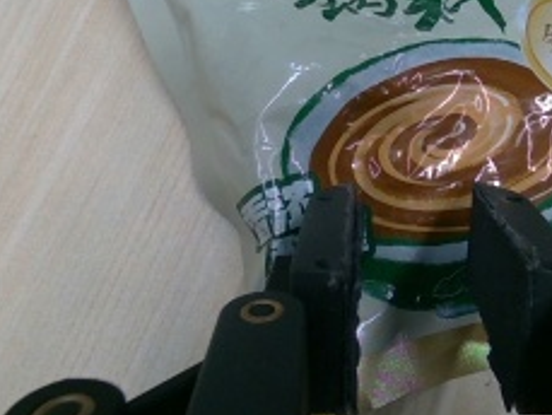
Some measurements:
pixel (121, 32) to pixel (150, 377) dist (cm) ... 9
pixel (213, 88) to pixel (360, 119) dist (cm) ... 3
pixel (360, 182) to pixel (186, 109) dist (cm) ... 5
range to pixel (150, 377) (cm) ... 12
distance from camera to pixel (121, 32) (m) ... 0.14
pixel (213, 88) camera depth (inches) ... 5
